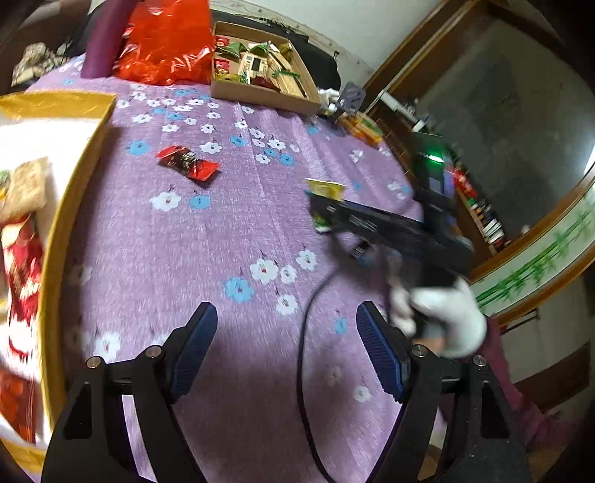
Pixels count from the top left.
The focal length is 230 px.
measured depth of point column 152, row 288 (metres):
0.139
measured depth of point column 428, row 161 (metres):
0.146
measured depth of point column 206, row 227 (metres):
0.189
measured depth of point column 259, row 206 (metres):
0.234
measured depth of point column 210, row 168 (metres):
0.213
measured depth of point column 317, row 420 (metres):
0.141
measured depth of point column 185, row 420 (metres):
0.101
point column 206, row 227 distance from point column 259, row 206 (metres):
0.065
